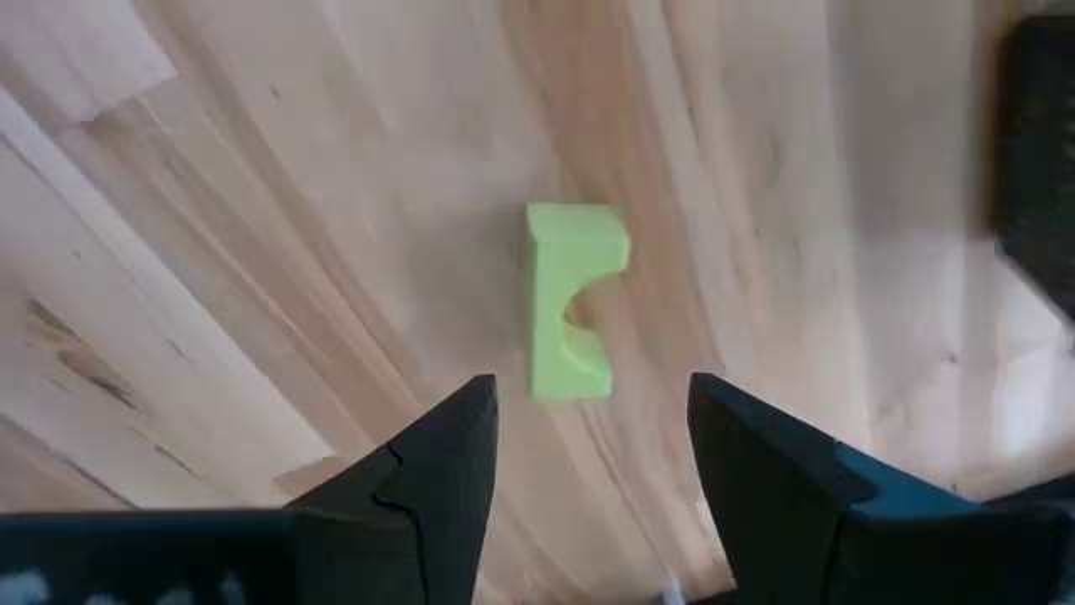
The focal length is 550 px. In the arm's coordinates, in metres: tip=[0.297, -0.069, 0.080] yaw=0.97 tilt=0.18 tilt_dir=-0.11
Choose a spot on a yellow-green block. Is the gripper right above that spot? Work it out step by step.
Yellow-green block: pixel (580, 242)
Where the gripper would land: (566, 267)
Offset right in the image: about 0.004 m
Offset up in the image: about 0.008 m
Image right, in the arm's axes = (cos(yaw), sin(yaw)) = (cos(0.97), sin(0.97)) = (0.565, 0.825)
Image up, in the arm's axes = (-sin(yaw), cos(yaw)) = (-0.825, 0.565)
Move = offset right * image right + offset up * image up = 0.004 * (0.565, 0.825) + 0.008 * (-0.825, 0.565) = (-0.004, 0.008) m
Goal = tip + move = (0.297, -0.069) + (-0.004, 0.008) = (0.293, -0.061) m
Distance to move = sqrt((-0.004)^2 + 0.008^2) = 0.009 m
Lined up (within 0.02 m)? 0.009 < 0.02, so yes
